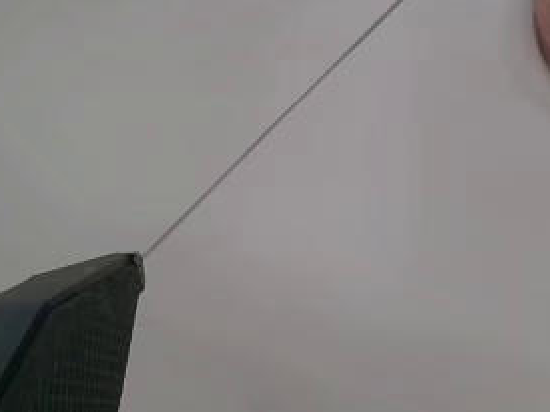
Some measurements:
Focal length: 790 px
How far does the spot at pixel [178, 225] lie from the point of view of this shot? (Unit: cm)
29.6 centimetres

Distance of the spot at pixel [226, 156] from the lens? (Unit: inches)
12.2 inches

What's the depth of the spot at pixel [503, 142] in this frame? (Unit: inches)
11.1 inches

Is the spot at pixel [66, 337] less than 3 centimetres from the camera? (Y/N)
N

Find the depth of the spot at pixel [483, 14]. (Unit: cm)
32.2 centimetres

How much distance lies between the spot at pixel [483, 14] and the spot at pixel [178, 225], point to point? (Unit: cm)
15.2 centimetres

